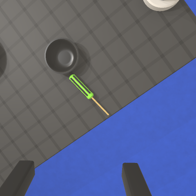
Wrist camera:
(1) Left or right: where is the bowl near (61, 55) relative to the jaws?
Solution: left
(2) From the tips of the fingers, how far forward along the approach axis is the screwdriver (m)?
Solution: 0.263
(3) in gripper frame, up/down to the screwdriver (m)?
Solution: up 0.020
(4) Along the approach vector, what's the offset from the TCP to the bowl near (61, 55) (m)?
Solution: 0.297
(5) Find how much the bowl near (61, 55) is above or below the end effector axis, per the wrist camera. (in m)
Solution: up 0.101
